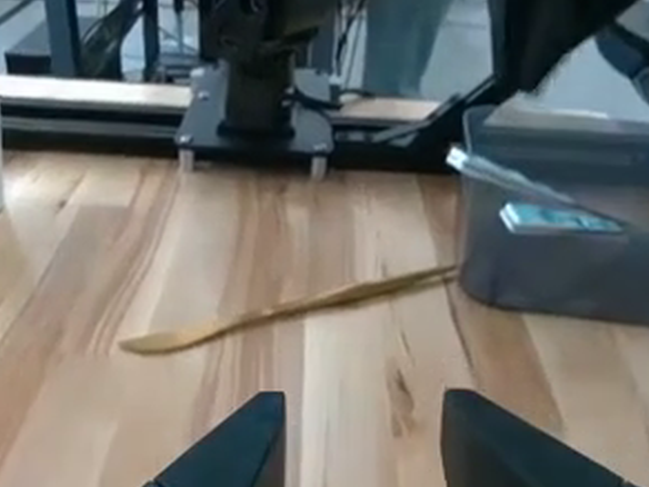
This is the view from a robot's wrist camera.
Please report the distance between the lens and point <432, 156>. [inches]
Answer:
24.1in.
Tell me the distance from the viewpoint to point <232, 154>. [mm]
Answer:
592mm.
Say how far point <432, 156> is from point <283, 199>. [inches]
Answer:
5.4in.
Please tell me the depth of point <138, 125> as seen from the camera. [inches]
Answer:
24.7in.
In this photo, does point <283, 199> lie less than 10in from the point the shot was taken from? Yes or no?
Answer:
No.
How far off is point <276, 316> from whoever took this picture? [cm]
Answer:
42.3cm.
